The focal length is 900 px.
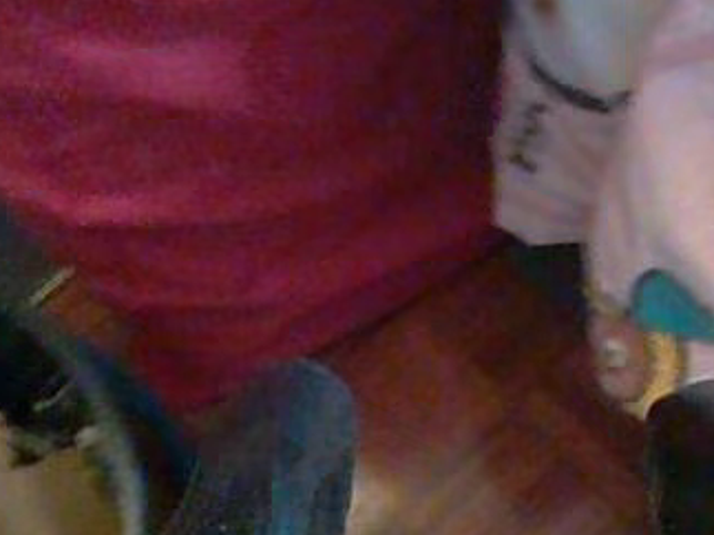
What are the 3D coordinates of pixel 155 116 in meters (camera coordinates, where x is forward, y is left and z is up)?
(0.385, 0.082, 0.061)

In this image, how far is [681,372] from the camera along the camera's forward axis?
1.159 feet

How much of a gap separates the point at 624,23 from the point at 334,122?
15.6 centimetres

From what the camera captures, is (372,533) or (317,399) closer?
(317,399)

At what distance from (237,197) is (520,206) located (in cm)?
14.6

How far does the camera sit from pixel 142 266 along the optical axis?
1.547 feet

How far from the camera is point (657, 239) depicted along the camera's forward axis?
1.112 ft

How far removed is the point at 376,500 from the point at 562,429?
148 mm

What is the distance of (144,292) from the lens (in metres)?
0.492

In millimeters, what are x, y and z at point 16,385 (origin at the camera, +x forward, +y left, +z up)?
(444, 164, -58)

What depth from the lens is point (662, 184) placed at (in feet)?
1.091

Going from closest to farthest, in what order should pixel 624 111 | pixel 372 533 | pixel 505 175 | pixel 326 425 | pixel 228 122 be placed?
pixel 326 425, pixel 624 111, pixel 228 122, pixel 505 175, pixel 372 533

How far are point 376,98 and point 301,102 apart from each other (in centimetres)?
5.3

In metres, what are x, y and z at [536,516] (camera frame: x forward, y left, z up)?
(0.633, -0.130, -0.182)

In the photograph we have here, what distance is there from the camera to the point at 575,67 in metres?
0.384

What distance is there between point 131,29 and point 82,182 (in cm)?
9.4

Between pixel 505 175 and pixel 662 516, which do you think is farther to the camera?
pixel 505 175

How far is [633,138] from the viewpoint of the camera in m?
0.340

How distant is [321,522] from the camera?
0.247 ft

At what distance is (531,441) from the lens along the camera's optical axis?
0.654 metres

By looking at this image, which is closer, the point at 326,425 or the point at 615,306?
the point at 326,425

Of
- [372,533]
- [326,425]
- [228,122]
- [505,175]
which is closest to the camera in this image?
[326,425]

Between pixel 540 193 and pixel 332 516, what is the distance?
391mm
